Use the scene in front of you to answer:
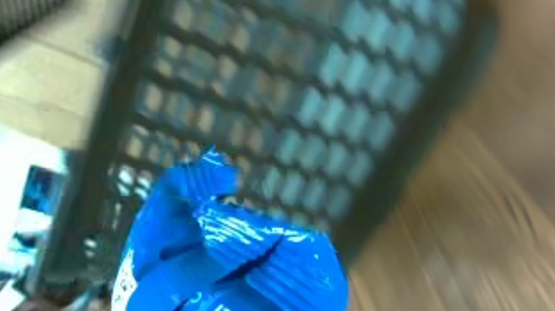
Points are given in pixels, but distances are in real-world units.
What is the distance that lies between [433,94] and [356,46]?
0.090 metres

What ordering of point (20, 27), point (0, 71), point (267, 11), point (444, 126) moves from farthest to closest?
point (0, 71), point (444, 126), point (267, 11), point (20, 27)

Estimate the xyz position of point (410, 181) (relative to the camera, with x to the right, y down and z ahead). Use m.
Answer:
(0.110, 0.023, 0.497)

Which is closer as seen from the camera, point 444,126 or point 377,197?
point 444,126

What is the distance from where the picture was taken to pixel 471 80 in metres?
0.473

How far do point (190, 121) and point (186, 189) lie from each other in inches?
14.27

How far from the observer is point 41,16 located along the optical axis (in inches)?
11.81

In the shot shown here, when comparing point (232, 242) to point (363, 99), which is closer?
point (232, 242)

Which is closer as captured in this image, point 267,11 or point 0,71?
point 267,11

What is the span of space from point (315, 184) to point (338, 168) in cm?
2.4

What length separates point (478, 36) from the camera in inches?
19.13

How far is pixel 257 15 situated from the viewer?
41.3cm

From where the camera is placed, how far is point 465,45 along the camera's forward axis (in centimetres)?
49.2

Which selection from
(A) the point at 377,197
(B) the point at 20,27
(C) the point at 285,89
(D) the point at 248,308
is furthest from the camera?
(A) the point at 377,197

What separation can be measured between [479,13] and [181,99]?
0.254 meters

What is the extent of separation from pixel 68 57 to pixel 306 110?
62.1 centimetres

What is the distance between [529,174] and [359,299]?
185mm

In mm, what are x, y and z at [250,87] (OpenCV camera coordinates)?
(-22, -51, 439)

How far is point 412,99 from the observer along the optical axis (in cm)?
48.1

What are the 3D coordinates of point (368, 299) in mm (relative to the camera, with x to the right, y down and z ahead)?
(75, 121, 484)

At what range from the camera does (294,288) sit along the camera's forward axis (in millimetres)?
75

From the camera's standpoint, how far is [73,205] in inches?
17.76

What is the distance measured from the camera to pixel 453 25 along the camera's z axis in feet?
1.541
